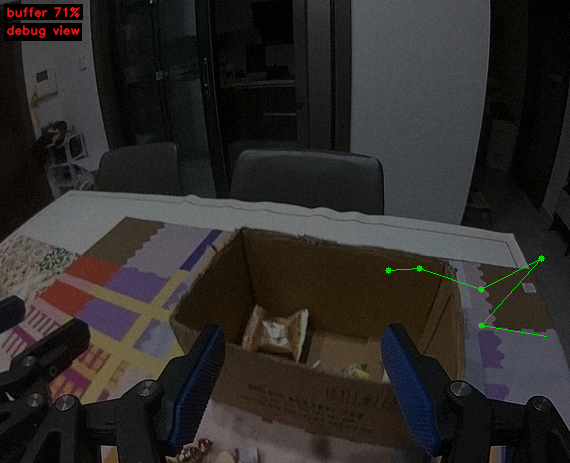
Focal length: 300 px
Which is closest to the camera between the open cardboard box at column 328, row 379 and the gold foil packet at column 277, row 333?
the open cardboard box
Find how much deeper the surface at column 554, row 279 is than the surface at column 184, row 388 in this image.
around 49.2 inches
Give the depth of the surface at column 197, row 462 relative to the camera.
around 9.6 inches
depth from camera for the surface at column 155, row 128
around 68.3 inches
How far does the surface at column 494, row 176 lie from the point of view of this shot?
around 104.0 inches
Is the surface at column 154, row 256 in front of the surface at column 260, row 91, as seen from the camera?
yep
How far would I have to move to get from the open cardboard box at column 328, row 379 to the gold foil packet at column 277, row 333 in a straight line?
around 6.0 inches
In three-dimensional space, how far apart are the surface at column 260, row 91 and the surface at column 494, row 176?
around 108.8 inches
